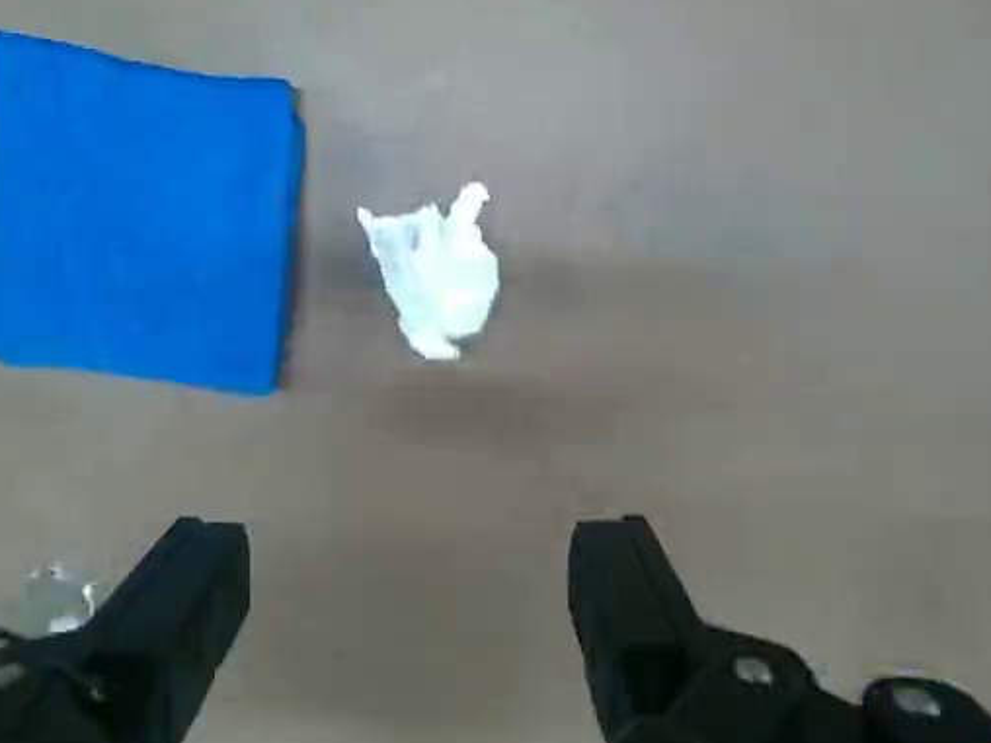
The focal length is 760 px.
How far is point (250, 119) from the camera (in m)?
0.429
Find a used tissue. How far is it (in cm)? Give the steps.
Position in the image: (437, 264)
Edges: (387, 288), (496, 264)
Apparent size = √((496 - 387)² + (288 - 264)²) = 112 px
True size ≈ 6.5 cm
Depth = focal length × true size / apparent size = 760 × 6.5 / 112 = 44.1 cm
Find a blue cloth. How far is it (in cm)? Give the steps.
Position in the image: (141, 192)
Edges: (114, 371), (152, 67)
Apparent size = √((152 - 114)² + (371 - 67)²) = 306 px
True size ≈ 17.6 cm
Depth = focal length × true size / apparent size = 760 × 17.6 / 306 = 43.7 cm
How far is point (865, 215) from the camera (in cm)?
46.3
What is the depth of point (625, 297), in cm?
47.1
